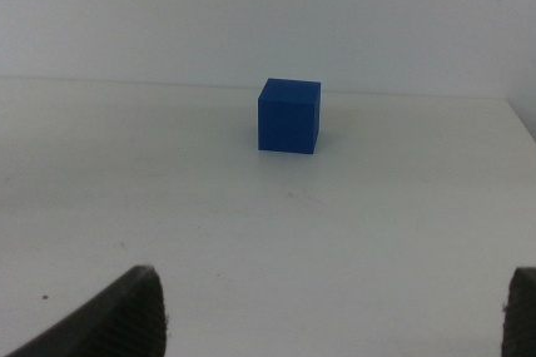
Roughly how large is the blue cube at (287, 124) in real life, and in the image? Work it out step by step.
Physical size ≈ 6.5 cm
Edge pixels: (285, 150), (291, 80)
Size in pixels = √((291 − 285)² + (150 − 80)²) = 70 px
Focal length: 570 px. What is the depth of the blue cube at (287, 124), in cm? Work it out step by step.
Distance = focal length × physical size / size in pixels = 570 × 6.5 / 70 = 52.9 cm
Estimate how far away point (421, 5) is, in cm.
59.5
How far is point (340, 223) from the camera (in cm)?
42.1
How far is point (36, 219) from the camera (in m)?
0.409
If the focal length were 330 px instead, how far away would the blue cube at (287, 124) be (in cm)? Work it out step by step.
Distance = focal length × physical size / size in pixels = 330 × 6.5 / 70 = 30.6 cm
